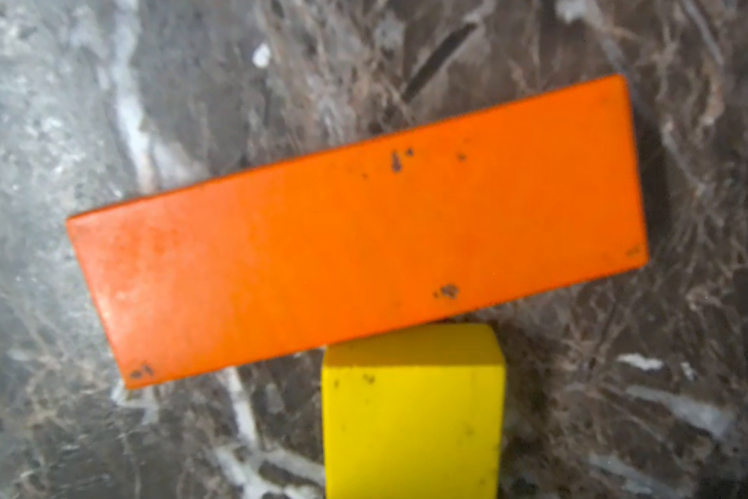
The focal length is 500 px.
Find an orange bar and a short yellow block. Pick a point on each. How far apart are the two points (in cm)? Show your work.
Orange bar: pixel (405, 229), depth ≈ 7.8 cm
Short yellow block: pixel (415, 387), depth ≈ 8.0 cm
Difference in the image plane ≈ 2.4 cm
Depth difference = 8.0 - 7.8 = 0.2 cm
Total distance = √(difference in the image plane² + depth difference²) = √(2.4² + 0.2²) = 2.4 cm
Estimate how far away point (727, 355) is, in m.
0.099
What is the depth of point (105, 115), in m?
0.088
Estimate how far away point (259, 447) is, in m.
0.103
